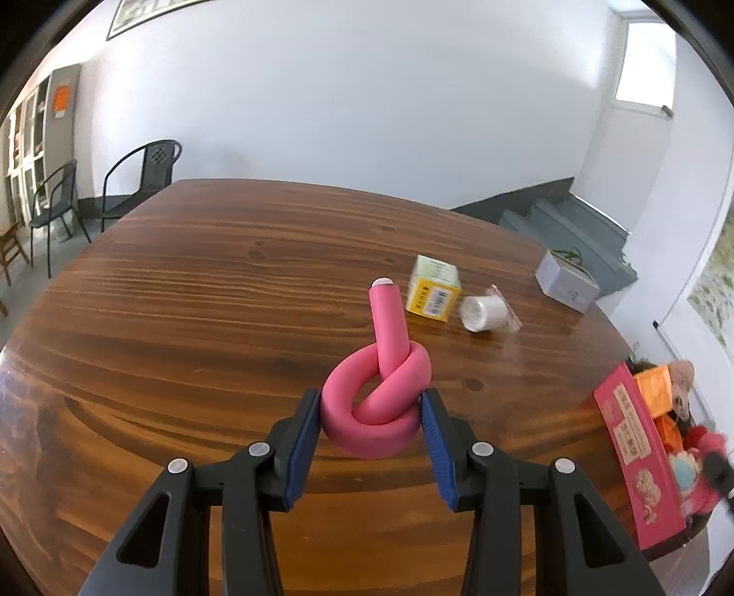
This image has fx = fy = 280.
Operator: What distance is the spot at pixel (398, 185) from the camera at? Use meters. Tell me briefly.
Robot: The camera sees the spot at pixel (398, 185) at a depth of 1.667 meters.
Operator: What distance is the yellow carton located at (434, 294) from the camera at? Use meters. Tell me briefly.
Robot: The camera sees the yellow carton located at (434, 294) at a depth of 0.274 meters.
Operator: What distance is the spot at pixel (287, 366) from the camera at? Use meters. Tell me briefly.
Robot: The camera sees the spot at pixel (287, 366) at a depth of 0.211 meters.
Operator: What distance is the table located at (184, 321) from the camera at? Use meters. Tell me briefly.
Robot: The camera sees the table located at (184, 321) at a depth of 0.216 meters.
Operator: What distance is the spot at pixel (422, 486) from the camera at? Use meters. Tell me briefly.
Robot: The camera sees the spot at pixel (422, 486) at a depth of 0.160 meters.
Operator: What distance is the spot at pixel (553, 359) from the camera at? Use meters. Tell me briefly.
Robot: The camera sees the spot at pixel (553, 359) at a depth of 0.293 meters.
